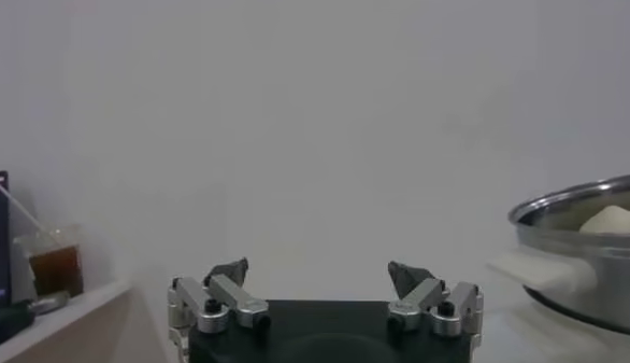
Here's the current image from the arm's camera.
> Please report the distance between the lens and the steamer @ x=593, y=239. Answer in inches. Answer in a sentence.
The estimated depth of the steamer @ x=593, y=239 from the camera is 10.7 inches.
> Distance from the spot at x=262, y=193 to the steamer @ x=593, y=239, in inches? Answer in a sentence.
From the steamer @ x=593, y=239 to the spot at x=262, y=193 it is 19.2 inches.
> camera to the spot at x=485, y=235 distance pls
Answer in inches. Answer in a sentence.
Relative to the camera, the spot at x=485, y=235 sits at a depth of 25.2 inches.
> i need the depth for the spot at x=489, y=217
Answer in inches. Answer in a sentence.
Seen from the camera, the spot at x=489, y=217 lies at a depth of 25.0 inches.
